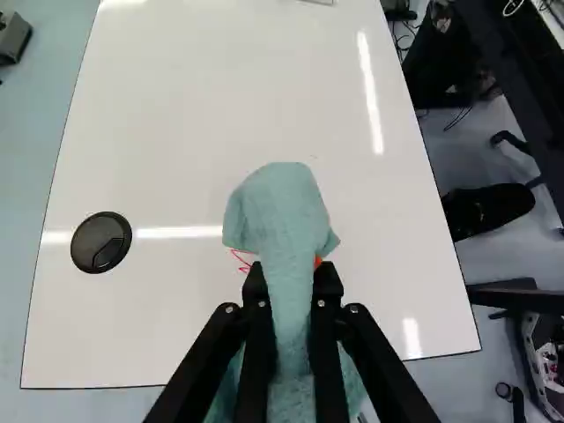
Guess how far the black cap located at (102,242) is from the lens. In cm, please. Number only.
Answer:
27.8
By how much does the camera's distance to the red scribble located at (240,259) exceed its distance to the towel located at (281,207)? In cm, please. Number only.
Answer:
10.7
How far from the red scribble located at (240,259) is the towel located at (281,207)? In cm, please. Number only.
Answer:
13.7
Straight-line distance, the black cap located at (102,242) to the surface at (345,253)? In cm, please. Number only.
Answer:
32.8
